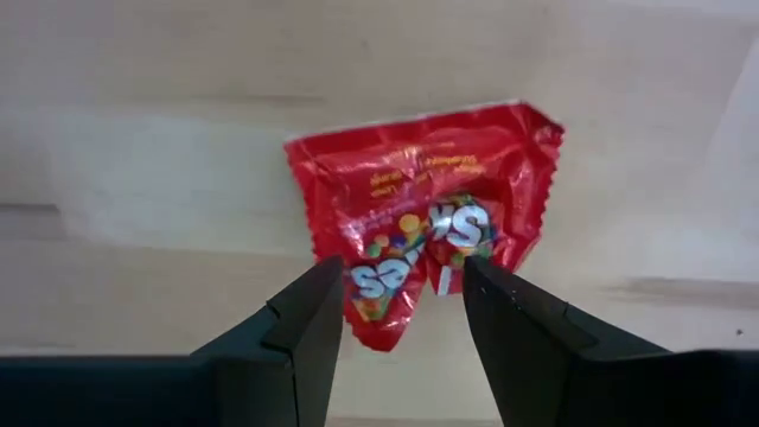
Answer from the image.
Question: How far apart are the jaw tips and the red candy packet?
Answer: 15 mm

